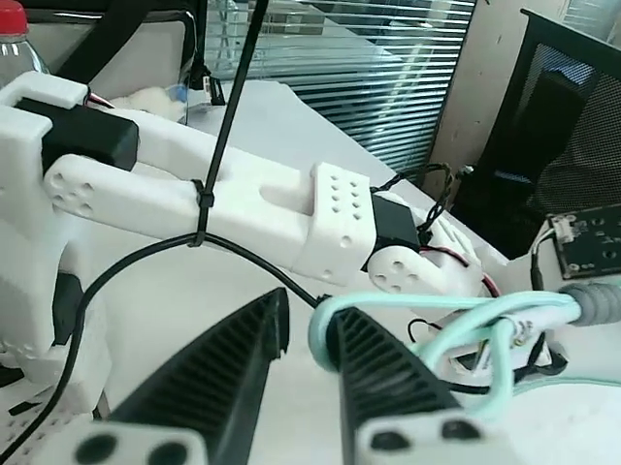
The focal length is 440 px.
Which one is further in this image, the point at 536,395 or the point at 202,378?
the point at 536,395

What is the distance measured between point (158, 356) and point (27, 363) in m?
0.110

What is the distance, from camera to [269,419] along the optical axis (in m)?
0.360

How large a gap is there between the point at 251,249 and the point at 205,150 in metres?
0.068

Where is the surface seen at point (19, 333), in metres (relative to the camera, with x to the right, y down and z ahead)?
(-0.193, 0.065, 0.281)

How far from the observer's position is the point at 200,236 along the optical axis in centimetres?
23.8

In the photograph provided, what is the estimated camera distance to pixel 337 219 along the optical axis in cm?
24.6

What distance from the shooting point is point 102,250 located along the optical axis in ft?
1.575

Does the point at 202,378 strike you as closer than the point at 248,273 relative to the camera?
Yes

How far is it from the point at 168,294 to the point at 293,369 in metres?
0.153

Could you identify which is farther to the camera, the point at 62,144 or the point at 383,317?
the point at 383,317

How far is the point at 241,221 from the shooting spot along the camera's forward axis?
0.238 metres

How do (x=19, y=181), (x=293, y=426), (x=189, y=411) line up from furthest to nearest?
(x=293, y=426)
(x=19, y=181)
(x=189, y=411)

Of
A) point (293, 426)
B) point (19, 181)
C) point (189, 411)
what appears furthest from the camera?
point (293, 426)

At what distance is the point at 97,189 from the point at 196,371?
0.162 metres

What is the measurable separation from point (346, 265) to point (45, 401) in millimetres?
257

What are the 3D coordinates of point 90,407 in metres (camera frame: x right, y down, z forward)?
(-0.174, 0.132, 0.332)

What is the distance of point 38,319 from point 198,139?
14.9 cm

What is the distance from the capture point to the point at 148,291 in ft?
1.465

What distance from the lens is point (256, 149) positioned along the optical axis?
2.388 feet

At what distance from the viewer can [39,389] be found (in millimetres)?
330

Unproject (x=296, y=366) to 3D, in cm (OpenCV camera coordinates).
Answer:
(-2.2, 12.3, 40.3)

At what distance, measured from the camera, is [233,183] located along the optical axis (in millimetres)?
252
